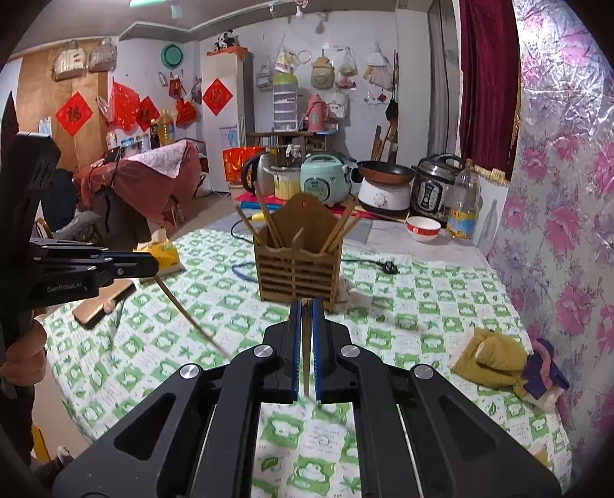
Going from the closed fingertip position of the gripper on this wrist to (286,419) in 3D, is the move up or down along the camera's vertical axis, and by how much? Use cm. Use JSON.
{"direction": "down", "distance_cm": 17.2}

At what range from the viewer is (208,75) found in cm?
198.0

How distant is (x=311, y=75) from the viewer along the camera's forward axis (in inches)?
79.23

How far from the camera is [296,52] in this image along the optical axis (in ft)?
6.344

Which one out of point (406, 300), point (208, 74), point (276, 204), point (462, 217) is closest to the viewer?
point (406, 300)

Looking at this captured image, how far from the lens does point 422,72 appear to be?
5.144 ft

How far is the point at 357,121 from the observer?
2188mm

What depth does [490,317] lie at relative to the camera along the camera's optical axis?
0.357 meters

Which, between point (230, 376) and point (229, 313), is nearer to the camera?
point (230, 376)

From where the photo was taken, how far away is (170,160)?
157.1cm

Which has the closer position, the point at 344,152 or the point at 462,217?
the point at 462,217

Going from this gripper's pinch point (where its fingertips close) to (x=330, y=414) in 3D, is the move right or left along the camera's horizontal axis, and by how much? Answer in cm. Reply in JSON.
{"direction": "right", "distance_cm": 2.7}

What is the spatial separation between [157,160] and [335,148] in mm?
1775

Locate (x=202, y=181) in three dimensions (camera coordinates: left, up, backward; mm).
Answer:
(1315, 812, -2689)

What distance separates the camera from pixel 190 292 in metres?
0.446

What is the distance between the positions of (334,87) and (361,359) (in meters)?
2.616

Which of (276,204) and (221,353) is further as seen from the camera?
(276,204)

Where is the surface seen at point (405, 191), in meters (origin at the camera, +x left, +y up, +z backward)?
(-0.401, 0.220, -0.888)

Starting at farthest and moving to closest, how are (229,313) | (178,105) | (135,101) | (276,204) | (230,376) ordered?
1. (178,105)
2. (135,101)
3. (276,204)
4. (229,313)
5. (230,376)

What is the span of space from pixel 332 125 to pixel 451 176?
168.7cm

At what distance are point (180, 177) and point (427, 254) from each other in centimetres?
195.2

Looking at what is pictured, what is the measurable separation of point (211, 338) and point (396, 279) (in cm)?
40.3

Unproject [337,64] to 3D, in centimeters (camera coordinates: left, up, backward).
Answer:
(-31.1, 188.1, -190.3)

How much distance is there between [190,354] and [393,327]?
0.335 metres

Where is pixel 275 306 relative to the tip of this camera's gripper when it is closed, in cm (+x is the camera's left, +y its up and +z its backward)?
(6.0, -7.8, -30.0)

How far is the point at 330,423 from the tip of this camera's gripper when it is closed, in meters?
0.198

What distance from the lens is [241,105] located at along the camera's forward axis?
216.7 centimetres
